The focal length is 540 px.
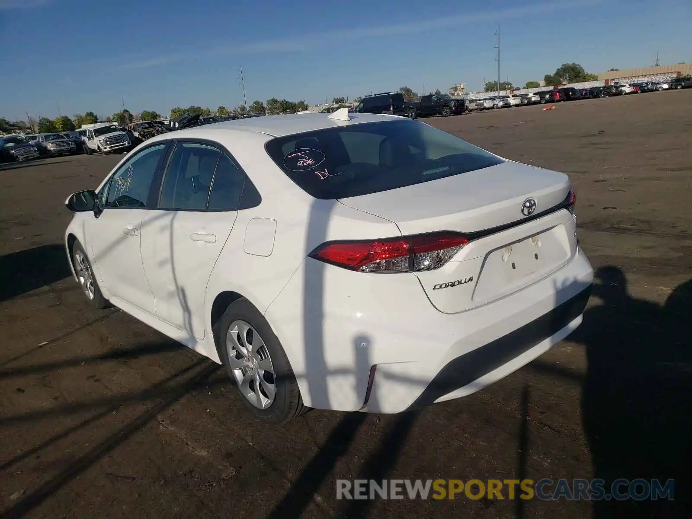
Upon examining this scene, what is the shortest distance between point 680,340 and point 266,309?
280cm

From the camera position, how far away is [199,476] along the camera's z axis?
9.07ft

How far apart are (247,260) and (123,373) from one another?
1.73 metres

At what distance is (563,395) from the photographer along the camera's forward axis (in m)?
3.19

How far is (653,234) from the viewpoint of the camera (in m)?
6.02

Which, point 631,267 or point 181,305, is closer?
point 181,305

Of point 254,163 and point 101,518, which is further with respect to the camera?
point 254,163

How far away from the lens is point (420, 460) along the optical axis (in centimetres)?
274

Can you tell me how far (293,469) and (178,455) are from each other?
2.20 ft

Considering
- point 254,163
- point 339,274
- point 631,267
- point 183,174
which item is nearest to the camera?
point 339,274

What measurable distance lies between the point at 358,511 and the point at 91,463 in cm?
151

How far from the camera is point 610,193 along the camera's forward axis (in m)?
8.24

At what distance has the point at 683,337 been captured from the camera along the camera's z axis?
12.0 feet

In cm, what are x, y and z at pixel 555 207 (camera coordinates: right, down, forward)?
(113, -28, 291)

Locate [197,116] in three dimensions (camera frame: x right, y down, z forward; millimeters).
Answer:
(-8248, -7983, 30172)

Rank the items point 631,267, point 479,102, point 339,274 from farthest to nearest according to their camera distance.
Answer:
point 479,102
point 631,267
point 339,274

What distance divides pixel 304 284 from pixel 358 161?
0.97 meters

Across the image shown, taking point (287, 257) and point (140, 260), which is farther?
point (140, 260)

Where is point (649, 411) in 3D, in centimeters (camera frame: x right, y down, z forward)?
(164, 82, 292)

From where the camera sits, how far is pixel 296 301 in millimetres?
2629

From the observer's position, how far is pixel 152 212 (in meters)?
3.80

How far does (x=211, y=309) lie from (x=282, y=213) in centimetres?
85

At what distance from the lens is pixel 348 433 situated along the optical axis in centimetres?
302
